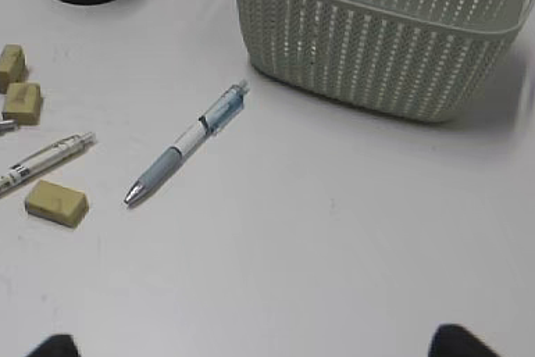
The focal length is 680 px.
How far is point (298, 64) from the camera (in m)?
0.501
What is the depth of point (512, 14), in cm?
50.3
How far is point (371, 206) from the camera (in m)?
0.456
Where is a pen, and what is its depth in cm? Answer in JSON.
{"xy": [72, 146], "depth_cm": 46.1}
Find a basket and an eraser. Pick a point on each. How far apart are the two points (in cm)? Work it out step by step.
Basket: pixel (391, 22), depth ≈ 44.0 cm
Eraser: pixel (57, 203), depth ≈ 42.3 cm
Difference in the image plane ≈ 24.0 cm
Depth difference = 44.0 − 42.3 = 1.7 cm
Straight-line distance = √(difference in the image plane² + depth difference²) = √(24.0² + 1.7²) = 24.1 cm
